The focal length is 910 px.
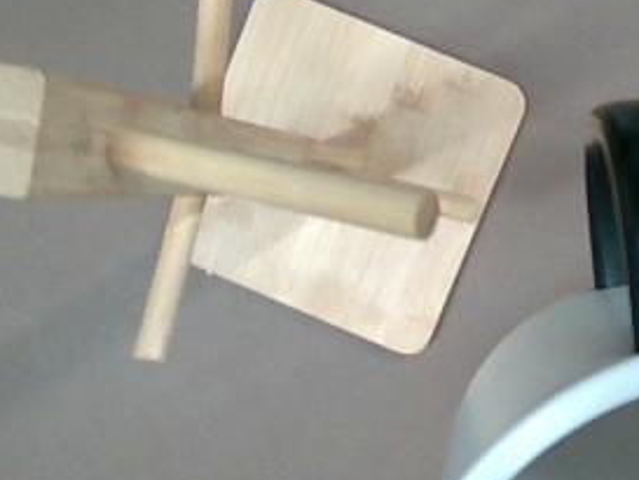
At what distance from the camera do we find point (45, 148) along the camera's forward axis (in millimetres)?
187

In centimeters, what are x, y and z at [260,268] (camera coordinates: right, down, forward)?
(-3.1, 1.6, 52.0)

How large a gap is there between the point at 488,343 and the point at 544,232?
7.0 cm

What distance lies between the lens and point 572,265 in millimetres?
490

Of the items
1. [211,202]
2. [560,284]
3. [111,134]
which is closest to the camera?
[111,134]

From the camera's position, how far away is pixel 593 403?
0.110 meters

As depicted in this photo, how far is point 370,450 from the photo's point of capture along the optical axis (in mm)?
521

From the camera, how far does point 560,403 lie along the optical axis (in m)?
0.111

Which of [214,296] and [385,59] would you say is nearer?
[385,59]

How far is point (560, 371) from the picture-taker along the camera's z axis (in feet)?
0.425

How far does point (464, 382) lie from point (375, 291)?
7.2 cm

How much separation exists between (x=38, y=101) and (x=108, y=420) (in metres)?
0.401

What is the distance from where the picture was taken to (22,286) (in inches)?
22.27

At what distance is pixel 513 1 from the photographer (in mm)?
491

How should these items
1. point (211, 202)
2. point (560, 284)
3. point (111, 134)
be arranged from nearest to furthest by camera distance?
1. point (111, 134)
2. point (560, 284)
3. point (211, 202)

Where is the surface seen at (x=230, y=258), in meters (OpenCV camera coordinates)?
(-0.048, 0.011, 0.525)

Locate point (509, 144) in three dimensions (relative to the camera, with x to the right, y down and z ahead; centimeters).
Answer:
(10.3, -5.2, 48.6)

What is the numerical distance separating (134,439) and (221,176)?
0.387 meters

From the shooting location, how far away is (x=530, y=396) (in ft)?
0.418

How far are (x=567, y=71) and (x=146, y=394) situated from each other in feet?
0.997

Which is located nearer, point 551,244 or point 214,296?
point 551,244

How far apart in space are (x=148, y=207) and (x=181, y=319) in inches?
2.64
